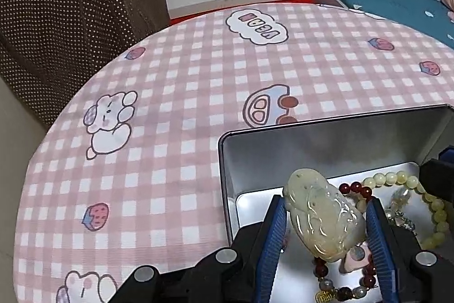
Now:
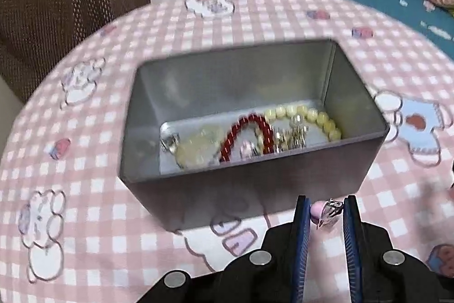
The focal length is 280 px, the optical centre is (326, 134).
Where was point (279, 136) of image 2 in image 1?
[384, 210]
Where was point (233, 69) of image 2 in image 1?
[339, 138]
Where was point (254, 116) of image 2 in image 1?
[357, 188]
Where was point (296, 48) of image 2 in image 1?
[412, 114]
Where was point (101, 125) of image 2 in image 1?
[148, 187]
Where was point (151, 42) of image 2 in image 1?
[194, 73]
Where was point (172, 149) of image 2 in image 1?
hidden
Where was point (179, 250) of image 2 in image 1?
out of view
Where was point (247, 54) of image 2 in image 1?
[360, 122]
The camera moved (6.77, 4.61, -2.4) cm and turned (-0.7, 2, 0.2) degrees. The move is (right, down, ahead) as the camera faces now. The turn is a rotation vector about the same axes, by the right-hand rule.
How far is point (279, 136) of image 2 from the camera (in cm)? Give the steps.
Same point in image 1: (384, 210)
Lens distortion: small
Corrected for the turn = (384, 210) rotated by (0.7, -2, -0.2) degrees = (374, 206)
Parallax in x = 374 − 279 = 95 px
Pixels from centre = 374 − 326 = 48 px
Depth = (focal length × move right − pixels from centre × move ahead) ÷ parallax = (280 × 6.77 − 48 × (-2.4)) ÷ 95 = (1895.6 − (-115.2)) ÷ 95 = 2010.8 ÷ 95 = 21.2 cm
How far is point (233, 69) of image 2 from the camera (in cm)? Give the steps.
Same point in image 1: (339, 138)
Lens distortion: too large to triangulate
Depth by eye ≈ 18.6 cm
